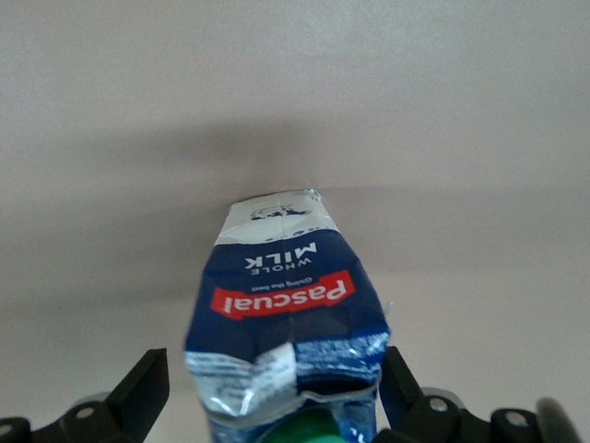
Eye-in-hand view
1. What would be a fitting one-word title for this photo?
Milk
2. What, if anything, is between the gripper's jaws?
A blue and white carton of Pascual whole milk is between the jaws.
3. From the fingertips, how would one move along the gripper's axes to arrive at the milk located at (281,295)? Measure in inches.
right by 0.2 in, then up by 1.3 in, then back by 0.6 in
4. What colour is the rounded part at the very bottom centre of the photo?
Green
